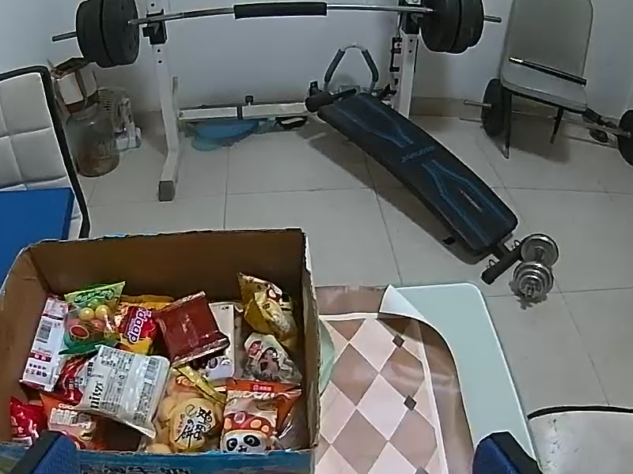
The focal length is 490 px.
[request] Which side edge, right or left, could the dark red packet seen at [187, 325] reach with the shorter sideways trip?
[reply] Left.
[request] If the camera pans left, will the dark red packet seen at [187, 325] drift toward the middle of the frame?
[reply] Yes.
